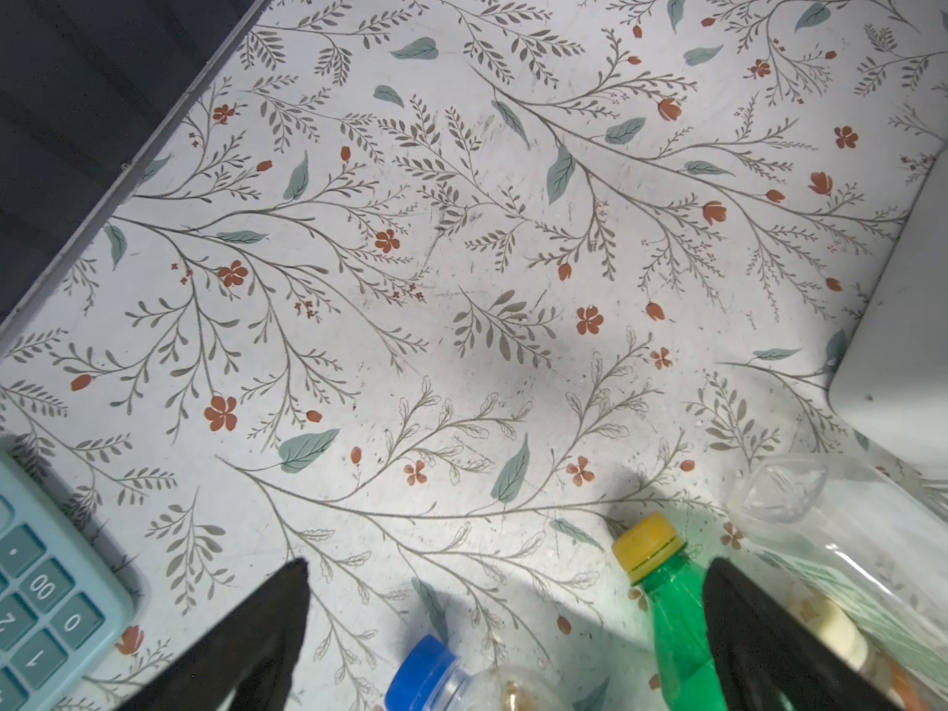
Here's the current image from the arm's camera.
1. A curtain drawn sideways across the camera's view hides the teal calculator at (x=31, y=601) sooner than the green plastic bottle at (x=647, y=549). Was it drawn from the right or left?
left
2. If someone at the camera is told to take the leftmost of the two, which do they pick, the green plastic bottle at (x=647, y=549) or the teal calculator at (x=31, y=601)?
the teal calculator
